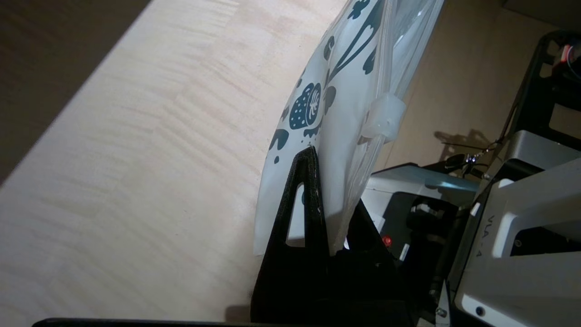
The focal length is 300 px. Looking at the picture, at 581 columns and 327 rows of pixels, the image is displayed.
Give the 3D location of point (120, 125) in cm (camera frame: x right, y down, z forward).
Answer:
(-14.3, -3.5, 24.8)

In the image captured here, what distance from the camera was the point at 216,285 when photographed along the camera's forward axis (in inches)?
8.40

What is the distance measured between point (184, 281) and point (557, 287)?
1.023 feet

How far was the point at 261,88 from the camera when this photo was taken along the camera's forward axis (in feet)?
0.86

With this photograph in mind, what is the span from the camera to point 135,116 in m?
0.25

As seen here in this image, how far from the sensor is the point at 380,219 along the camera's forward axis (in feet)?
2.39

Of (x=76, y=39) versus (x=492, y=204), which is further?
(x=492, y=204)

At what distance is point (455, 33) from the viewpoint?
46.98 inches

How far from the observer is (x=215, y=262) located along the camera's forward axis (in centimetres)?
21.8

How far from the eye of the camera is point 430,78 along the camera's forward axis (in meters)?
1.13

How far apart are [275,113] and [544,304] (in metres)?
0.31

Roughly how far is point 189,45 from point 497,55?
1.34 metres

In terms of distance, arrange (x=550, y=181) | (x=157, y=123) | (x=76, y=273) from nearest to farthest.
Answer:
1. (x=76, y=273)
2. (x=157, y=123)
3. (x=550, y=181)

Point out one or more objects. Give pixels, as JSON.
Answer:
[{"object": "bag", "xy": [326, 113]}]

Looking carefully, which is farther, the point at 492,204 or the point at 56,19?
the point at 492,204

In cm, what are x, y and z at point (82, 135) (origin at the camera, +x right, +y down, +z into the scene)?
(-17.4, -2.6, 24.5)

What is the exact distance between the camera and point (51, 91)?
0.847 ft

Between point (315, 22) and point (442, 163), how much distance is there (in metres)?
0.66
